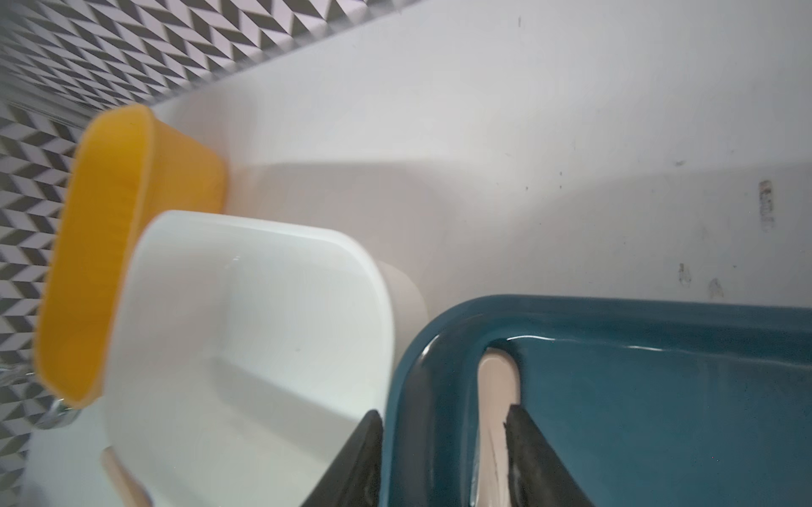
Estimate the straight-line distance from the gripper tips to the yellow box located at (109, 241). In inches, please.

17.0 in.

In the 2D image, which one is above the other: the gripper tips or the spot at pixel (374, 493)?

The gripper tips.

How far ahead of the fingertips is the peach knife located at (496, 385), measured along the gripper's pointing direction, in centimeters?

3.8 cm.

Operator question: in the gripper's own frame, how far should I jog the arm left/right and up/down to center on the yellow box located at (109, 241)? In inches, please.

14.1 in to the left, then 1.6 in down.

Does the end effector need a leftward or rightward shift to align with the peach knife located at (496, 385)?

Right.

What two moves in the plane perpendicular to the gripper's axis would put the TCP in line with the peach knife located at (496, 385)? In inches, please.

1.4 in to the right, then 1.1 in down.

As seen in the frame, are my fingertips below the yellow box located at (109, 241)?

Yes.

